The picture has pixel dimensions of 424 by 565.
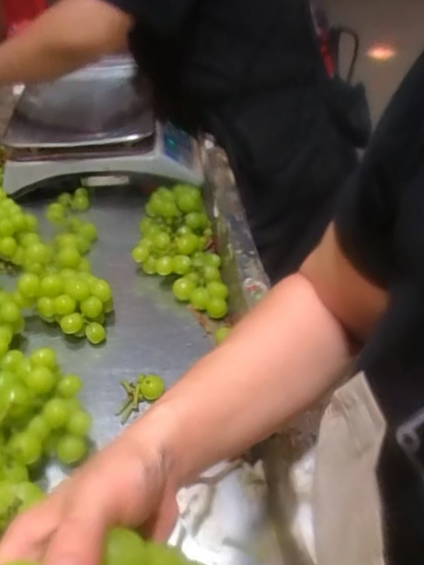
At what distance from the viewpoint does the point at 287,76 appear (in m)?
0.775

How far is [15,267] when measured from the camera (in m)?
0.690

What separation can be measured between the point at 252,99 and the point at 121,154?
0.222 m

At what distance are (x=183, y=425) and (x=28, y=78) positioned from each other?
0.694 meters

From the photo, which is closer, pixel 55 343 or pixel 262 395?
pixel 262 395

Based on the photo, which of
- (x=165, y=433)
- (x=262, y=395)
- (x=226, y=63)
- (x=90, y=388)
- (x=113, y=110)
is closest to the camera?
(x=165, y=433)

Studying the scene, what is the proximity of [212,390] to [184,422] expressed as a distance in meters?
0.031

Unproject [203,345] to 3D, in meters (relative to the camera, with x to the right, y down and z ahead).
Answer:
(-0.010, 0.077, 0.626)

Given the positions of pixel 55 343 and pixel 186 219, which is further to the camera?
pixel 186 219

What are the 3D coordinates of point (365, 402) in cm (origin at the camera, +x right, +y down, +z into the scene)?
(5.7, 4.4, 19.5)

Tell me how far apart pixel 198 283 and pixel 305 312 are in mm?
313

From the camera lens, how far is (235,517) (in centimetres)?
48.1

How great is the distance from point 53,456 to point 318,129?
626 mm

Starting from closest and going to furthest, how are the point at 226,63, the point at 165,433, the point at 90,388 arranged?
the point at 165,433, the point at 90,388, the point at 226,63

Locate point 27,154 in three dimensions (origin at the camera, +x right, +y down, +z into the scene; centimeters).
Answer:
(-29.6, -20.6, 78.8)

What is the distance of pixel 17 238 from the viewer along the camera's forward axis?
0.682 m

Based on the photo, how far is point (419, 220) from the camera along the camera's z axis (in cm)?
22.0

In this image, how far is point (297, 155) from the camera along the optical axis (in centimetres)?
82.1

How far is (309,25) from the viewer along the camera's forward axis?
837mm

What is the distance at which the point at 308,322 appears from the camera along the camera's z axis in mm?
367

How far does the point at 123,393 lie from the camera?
0.565 m

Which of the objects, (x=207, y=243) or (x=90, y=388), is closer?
(x=90, y=388)

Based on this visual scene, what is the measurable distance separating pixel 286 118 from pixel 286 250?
0.752ft
